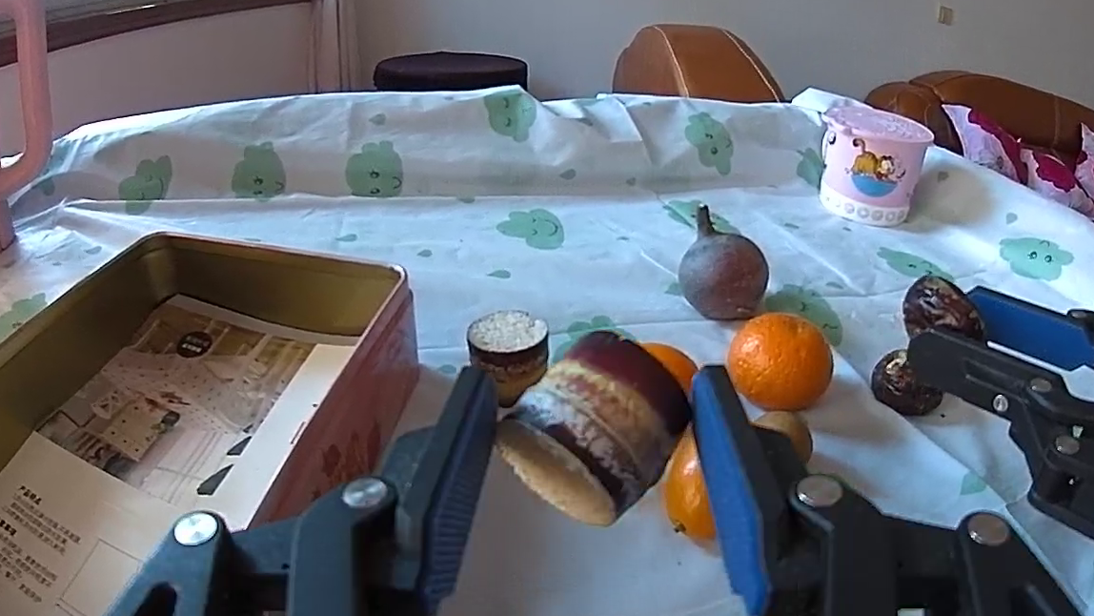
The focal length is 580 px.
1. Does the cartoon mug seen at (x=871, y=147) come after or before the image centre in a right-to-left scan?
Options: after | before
before
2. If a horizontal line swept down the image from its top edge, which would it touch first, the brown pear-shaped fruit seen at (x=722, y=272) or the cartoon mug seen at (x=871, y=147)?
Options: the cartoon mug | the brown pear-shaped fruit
the cartoon mug
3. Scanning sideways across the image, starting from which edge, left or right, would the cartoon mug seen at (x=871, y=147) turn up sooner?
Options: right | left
right
